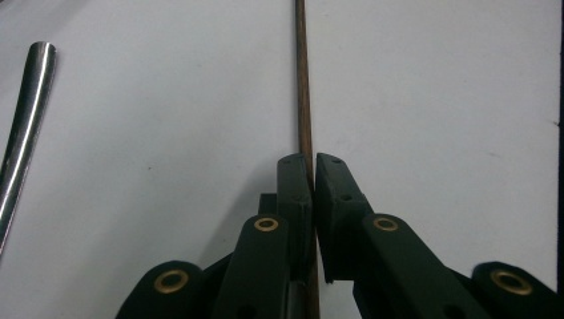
<question>Range to the metal spoon handle at (24, 133)? [centimetres]</question>
<answer>10.9 centimetres</answer>
<question>Depth to the spot at (423, 81), please. [centimetres]</question>
<answer>14.3 centimetres</answer>
<question>How far off is the spot at (189, 109) from whoever took this picture? [centimetres]</question>
<answer>12.2 centimetres</answer>
<question>Hey, which is nearer the camera, the spot at (133, 282) or the spot at (419, 60)?</question>
<answer>The spot at (133, 282)</answer>
<question>Looking at this photo, what's the depth of the spot at (307, 231)? [centimetres]</question>
<answer>7.8 centimetres</answer>
<question>Let me know the depth of the spot at (157, 104). [centimetres]</question>
<answer>12.1 centimetres</answer>
<question>I'd like the distance from the camera to the spot at (197, 190). [centimetres]</question>
<answer>11.0 centimetres</answer>
<question>Let me check the distance from the metal spoon handle at (24, 133) to the spot at (197, 190). [centimetres]</question>
<answer>7.0 centimetres</answer>
